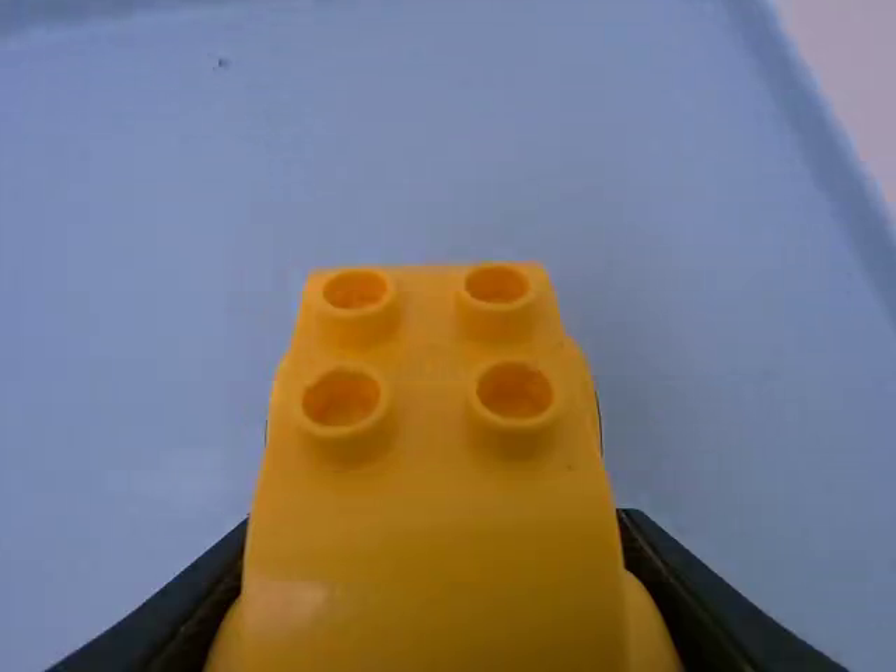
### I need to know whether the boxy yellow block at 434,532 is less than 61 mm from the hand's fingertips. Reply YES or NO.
YES

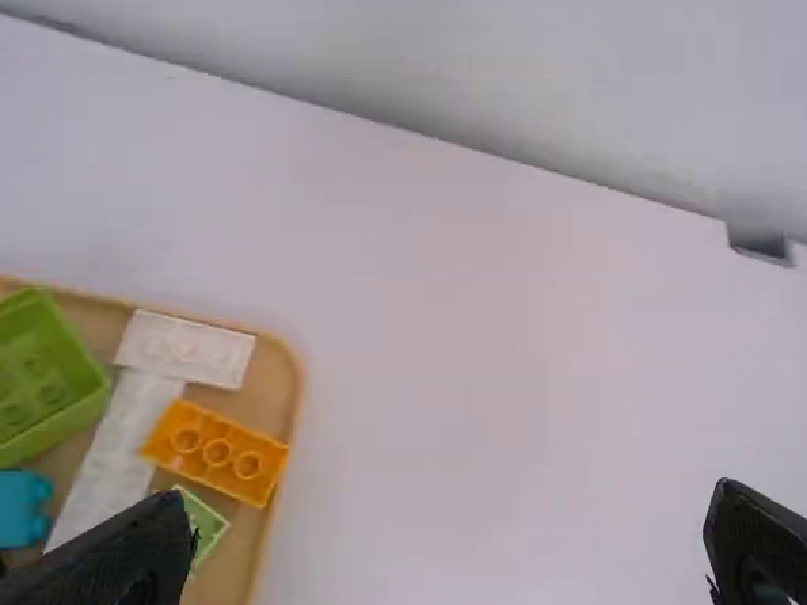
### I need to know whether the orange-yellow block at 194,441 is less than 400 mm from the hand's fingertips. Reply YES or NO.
YES

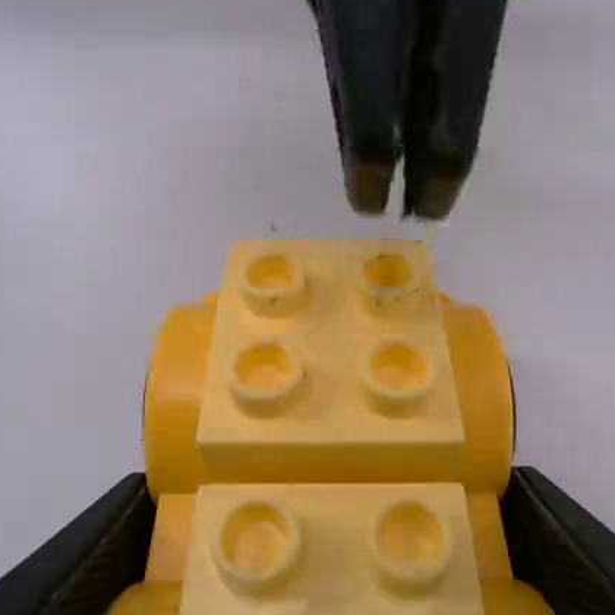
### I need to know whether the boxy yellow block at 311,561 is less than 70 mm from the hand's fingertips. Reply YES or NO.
YES

